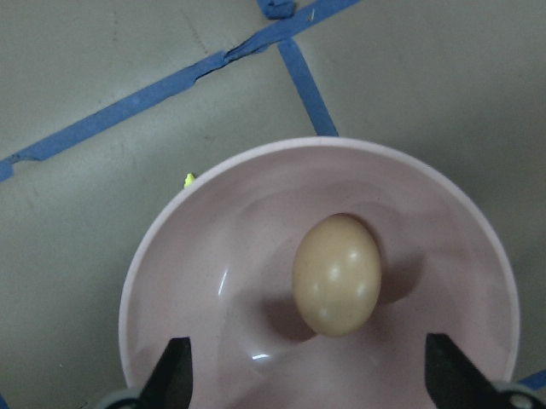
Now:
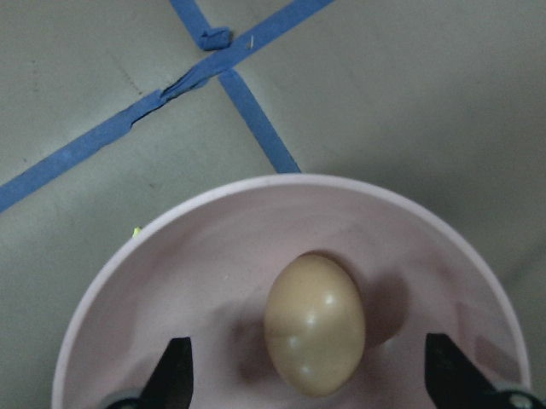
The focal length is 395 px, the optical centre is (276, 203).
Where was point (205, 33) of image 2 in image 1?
[271, 2]
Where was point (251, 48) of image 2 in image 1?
[311, 20]
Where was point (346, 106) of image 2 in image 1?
[391, 85]
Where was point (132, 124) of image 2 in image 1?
[196, 80]
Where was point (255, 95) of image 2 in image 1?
[309, 65]
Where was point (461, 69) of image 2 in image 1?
[504, 62]
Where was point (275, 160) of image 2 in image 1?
[318, 127]
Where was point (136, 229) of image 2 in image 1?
[189, 175]
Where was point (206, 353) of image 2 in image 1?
[237, 289]
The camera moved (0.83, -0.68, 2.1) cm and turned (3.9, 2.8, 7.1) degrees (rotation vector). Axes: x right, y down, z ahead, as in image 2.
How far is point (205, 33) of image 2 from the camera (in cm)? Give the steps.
Same point in image 1: (271, 2)
Lens distortion: small
With the camera's turn undone = (271, 2) rotated by (-3.9, -2.8, -7.1) degrees = (230, 37)
Parallax in x = 230 - 205 = 25 px
Pixels from centre = 230 - 276 = -46 px
Depth = (focal length * move right - pixels from centre * move ahead) / parallax = (395 * 0.83 - (-46) * 2.1) / 25 = (327.85 - (-96.6)) / 25 = 424.45 / 25 = 17.0 cm
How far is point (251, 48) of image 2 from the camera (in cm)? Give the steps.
Same point in image 1: (311, 20)
Lens distortion: small
With the camera's turn undone = (311, 20) rotated by (-3.9, -2.8, -7.1) degrees = (270, 50)
Parallax in x = 270 - 251 = 19 px
Pixels from centre = 270 - 276 = -6 px
Depth = (focal length * move right - pixels from centre * move ahead) / parallax = (395 * 0.83 - (-6) * 2.1) / 19 = (327.85 - (-12.6)) / 19 = 340.45 / 19 = 17.9 cm
